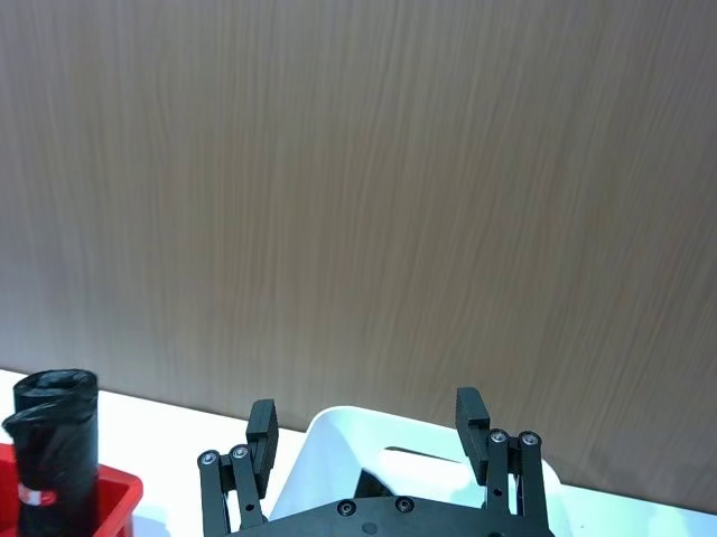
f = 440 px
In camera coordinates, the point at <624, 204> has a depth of 36 cm.
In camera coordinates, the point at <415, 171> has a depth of 38 cm.
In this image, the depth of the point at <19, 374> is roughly 53 cm.
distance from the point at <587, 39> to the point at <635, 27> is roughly 3 cm
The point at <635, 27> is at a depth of 32 cm.
